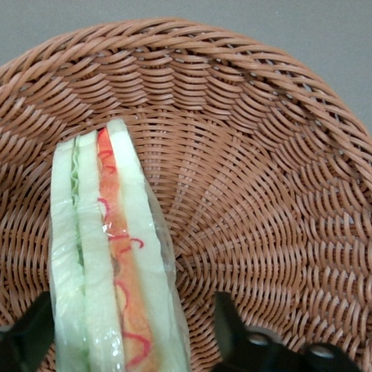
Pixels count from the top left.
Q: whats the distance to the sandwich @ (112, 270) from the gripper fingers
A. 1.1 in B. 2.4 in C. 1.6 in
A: C
